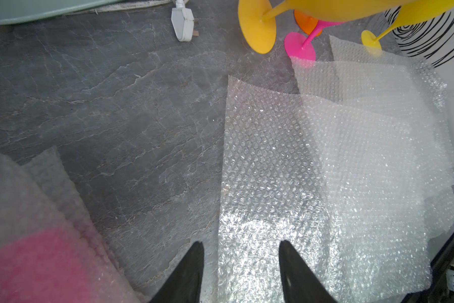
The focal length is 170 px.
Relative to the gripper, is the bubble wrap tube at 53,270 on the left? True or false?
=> true
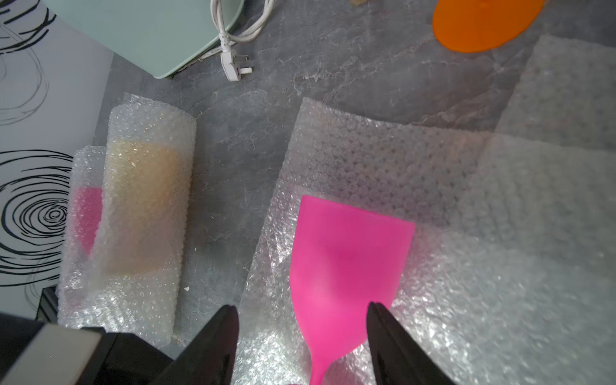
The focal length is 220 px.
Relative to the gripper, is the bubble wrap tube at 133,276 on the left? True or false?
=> true
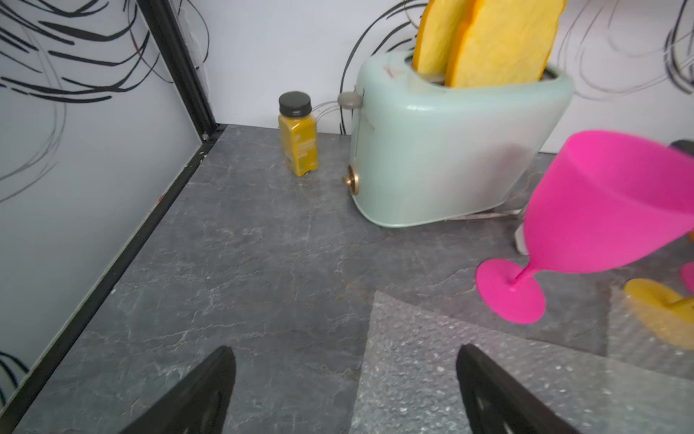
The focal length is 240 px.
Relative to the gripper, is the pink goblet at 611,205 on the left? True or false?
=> false
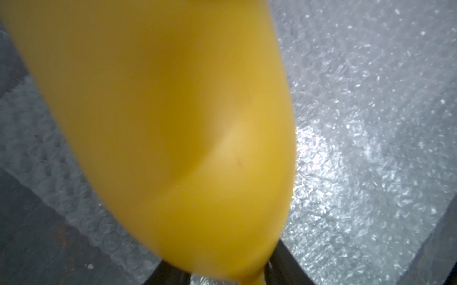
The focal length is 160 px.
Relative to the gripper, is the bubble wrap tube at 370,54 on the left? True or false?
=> false
